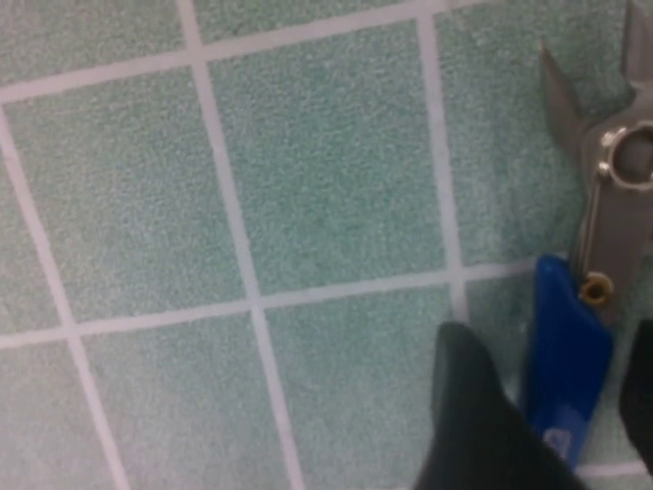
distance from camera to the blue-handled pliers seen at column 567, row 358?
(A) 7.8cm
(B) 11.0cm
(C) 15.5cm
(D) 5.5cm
B
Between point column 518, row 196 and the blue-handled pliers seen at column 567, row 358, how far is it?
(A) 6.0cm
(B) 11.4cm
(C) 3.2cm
C
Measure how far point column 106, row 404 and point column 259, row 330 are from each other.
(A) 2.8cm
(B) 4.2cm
B
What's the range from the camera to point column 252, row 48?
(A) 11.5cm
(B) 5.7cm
A
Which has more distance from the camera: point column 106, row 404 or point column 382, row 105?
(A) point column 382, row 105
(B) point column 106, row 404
B
